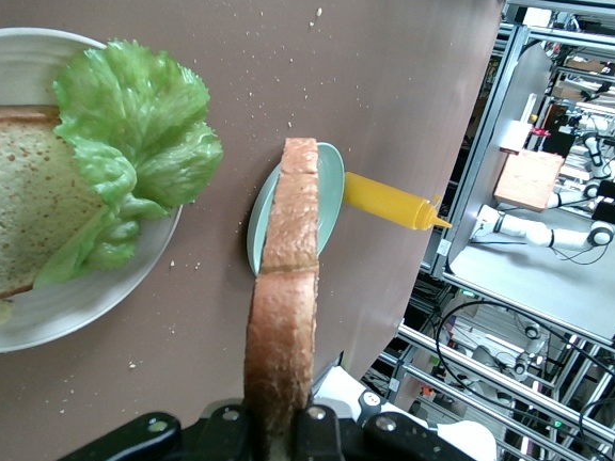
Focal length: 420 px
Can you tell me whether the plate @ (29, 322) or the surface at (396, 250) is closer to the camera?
the plate @ (29, 322)
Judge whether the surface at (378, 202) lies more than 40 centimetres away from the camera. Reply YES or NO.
YES
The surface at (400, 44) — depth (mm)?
about 676 millimetres
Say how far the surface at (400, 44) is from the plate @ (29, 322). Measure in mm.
about 642 millimetres
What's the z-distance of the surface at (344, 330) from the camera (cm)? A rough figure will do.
about 101 centimetres
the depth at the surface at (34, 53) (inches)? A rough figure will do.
about 9 inches
